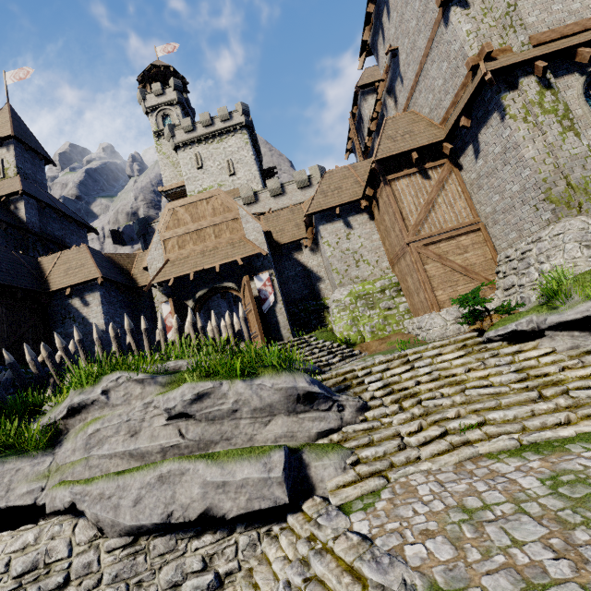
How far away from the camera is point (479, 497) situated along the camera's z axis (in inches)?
184

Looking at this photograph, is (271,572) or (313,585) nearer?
(313,585)

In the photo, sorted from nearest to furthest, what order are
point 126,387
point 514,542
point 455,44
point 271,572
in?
point 514,542
point 271,572
point 126,387
point 455,44

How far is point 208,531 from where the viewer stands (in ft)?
19.7

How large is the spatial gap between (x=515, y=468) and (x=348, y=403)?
3406 millimetres

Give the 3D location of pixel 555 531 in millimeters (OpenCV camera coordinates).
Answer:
(3194, 2899, 3631)

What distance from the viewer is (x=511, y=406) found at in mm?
6762

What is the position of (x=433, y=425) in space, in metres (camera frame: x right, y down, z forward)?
(3.24, 3.05, 6.95)

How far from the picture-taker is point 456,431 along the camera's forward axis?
6.67 m

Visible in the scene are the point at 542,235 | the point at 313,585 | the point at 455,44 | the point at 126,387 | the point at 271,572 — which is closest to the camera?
the point at 313,585

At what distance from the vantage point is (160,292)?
15336mm

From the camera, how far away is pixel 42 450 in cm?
655

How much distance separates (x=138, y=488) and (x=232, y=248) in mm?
11309

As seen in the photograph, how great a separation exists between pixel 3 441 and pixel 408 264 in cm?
1358

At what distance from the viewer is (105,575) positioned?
557 cm

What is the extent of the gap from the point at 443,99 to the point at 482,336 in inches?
382

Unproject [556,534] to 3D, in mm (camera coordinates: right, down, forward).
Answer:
(3166, 2897, 3586)

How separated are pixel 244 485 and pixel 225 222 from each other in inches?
513

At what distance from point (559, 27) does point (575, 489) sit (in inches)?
528

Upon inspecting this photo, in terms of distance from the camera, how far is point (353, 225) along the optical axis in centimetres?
1527

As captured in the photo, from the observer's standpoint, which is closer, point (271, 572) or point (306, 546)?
point (306, 546)

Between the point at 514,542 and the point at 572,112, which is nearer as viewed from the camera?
the point at 514,542

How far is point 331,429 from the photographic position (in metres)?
7.12
